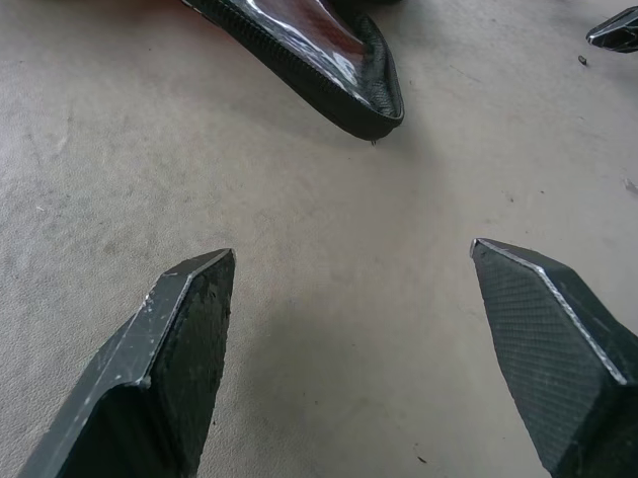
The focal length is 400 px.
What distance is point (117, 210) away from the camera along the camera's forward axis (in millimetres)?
113

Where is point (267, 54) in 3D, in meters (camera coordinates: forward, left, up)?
(0.129, 0.016, 0.059)

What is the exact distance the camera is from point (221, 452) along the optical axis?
0.085 meters

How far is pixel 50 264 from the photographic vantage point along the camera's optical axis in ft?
0.325

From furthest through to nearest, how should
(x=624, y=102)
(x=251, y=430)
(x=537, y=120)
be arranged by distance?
(x=624, y=102), (x=537, y=120), (x=251, y=430)

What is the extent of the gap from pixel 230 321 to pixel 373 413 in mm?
43

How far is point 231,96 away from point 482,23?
203mm

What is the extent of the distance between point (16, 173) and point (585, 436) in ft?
0.474

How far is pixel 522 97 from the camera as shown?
0.715 feet

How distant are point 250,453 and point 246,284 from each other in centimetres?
4.2

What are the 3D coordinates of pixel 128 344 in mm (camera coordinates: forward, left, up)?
(64, 31, -17)

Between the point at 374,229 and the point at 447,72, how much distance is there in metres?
0.127

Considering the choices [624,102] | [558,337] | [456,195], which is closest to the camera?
[558,337]

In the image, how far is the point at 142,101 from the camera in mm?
139

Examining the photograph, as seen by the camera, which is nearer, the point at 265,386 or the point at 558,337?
the point at 558,337

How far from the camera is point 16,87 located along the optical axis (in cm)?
12.8

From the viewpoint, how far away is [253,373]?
3.84 inches

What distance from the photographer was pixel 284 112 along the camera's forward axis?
0.156 metres

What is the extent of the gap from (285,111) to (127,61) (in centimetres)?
6.1

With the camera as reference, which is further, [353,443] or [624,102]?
[624,102]

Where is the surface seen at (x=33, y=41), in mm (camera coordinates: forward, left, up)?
(143, 102, 71)

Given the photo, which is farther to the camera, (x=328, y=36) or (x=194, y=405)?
(x=328, y=36)

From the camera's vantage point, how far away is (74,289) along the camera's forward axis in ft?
0.317
